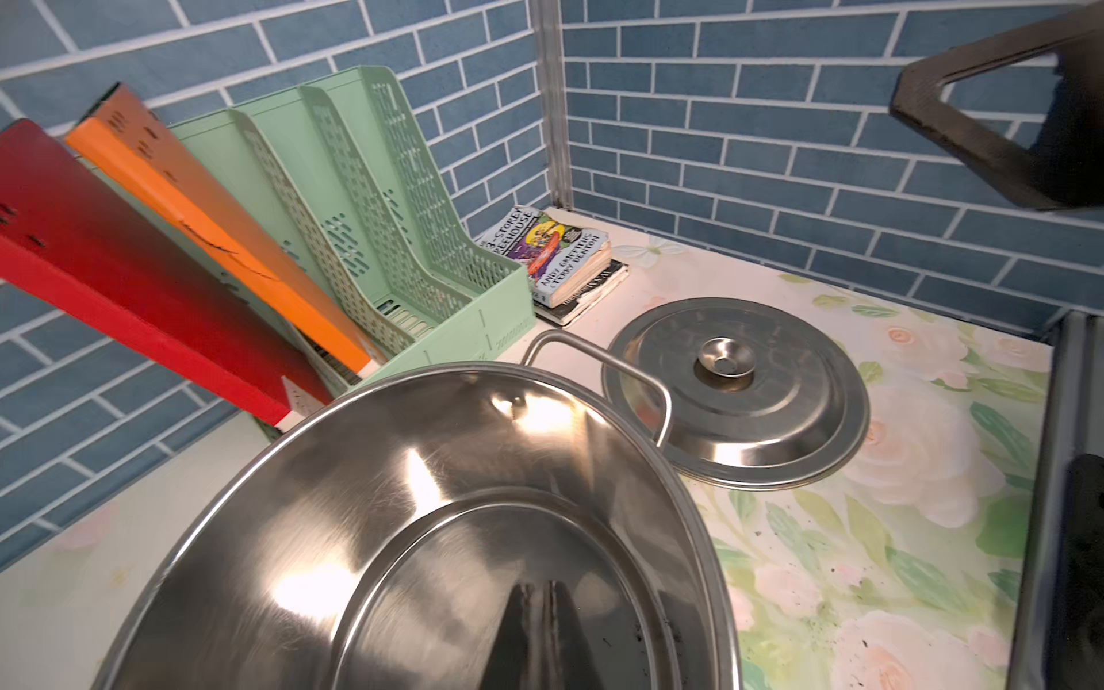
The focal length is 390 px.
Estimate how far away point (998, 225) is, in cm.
43.1
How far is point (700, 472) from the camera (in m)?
0.363
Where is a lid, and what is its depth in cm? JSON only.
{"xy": [768, 391], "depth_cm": 39.2}
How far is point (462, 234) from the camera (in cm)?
53.5
